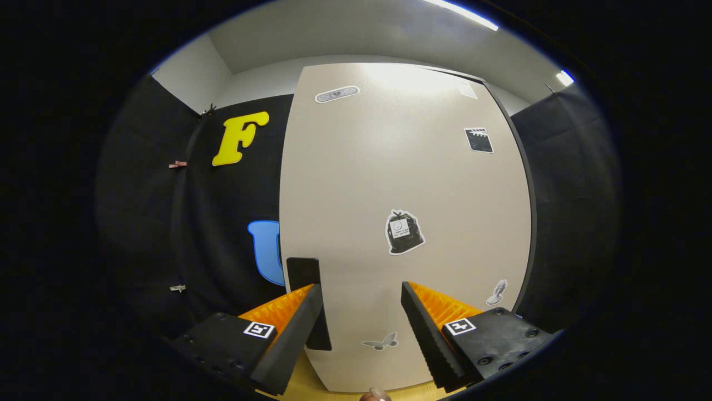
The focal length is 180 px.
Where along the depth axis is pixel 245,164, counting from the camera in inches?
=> Looks like 23.5 inches.
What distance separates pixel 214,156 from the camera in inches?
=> I'd estimate 22.8 inches.
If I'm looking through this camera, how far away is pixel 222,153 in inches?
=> Looks like 23.1 inches.
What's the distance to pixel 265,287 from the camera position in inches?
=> Depth: 21.2 inches.
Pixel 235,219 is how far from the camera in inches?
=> Around 22.0 inches.
